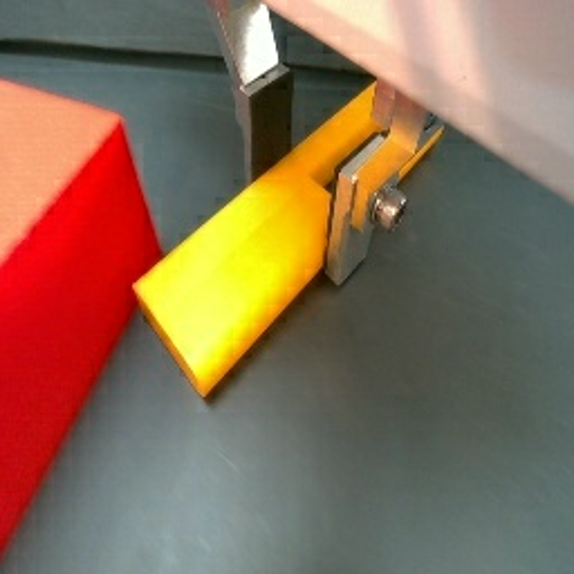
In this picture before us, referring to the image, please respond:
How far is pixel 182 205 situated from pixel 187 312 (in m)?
0.06

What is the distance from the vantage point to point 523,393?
11.9 cm

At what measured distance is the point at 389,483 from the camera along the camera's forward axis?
0.11 metres

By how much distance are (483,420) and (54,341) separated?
0.14 m

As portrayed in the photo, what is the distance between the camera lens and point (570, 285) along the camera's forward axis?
0.460ft

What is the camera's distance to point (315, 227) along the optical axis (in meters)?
0.13

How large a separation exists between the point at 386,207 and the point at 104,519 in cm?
10.9

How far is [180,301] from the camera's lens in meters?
0.12

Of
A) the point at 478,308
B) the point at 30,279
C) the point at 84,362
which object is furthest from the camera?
the point at 478,308

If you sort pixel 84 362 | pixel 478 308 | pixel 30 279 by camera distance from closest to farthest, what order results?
pixel 30 279 < pixel 84 362 < pixel 478 308

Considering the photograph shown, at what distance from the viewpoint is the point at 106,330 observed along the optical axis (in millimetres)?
122

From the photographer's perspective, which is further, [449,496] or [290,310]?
[290,310]

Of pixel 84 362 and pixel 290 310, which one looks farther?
pixel 290 310

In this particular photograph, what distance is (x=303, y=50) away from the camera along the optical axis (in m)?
0.21

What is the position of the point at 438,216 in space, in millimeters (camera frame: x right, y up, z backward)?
(72, 25, -159)

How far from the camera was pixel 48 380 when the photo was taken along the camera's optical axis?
102mm

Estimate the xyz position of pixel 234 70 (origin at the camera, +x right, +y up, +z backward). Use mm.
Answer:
(-16, 59, -125)

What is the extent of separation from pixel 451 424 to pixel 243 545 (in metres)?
0.07

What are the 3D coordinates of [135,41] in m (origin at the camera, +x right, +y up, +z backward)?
(-0.091, 0.117, -0.218)

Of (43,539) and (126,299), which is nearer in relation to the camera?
(43,539)

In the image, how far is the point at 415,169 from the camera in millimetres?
175

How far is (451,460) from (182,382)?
9.0cm
